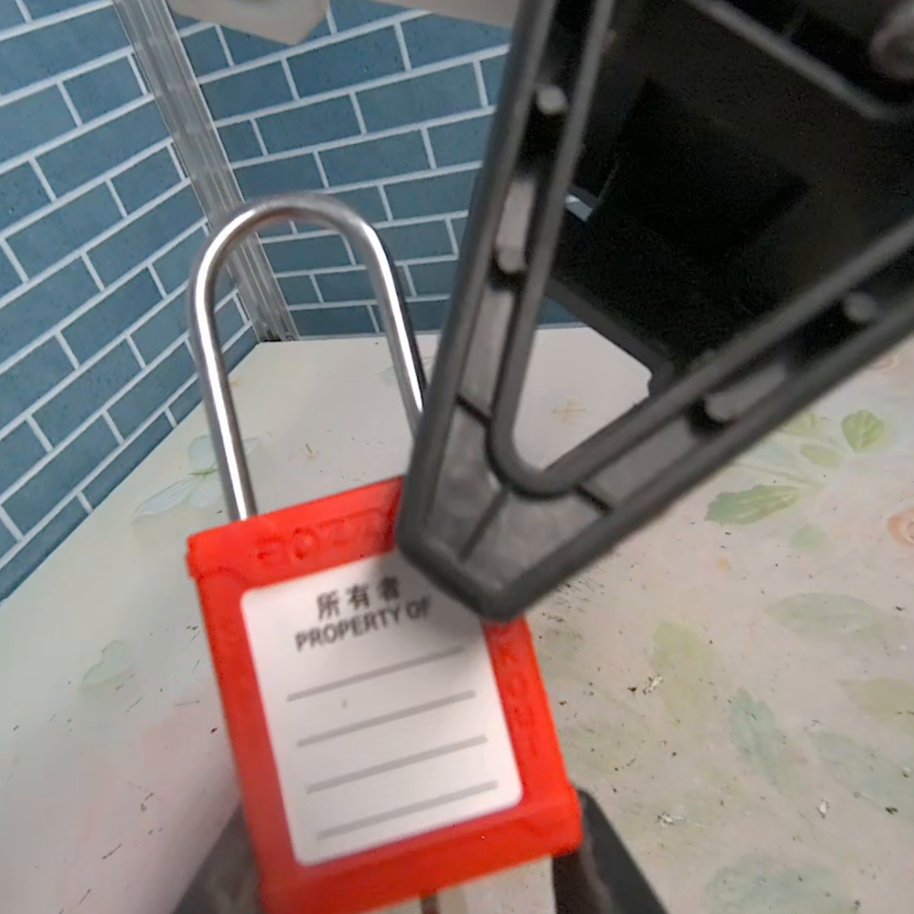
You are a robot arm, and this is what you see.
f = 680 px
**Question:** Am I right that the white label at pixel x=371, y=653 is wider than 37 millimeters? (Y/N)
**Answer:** N

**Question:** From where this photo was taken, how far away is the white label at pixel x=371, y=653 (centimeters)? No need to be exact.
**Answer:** 8 centimeters

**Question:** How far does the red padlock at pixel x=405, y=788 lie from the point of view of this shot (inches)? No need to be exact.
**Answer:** 3 inches

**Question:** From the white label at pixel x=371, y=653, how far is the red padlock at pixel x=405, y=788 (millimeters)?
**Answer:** 14 millimeters

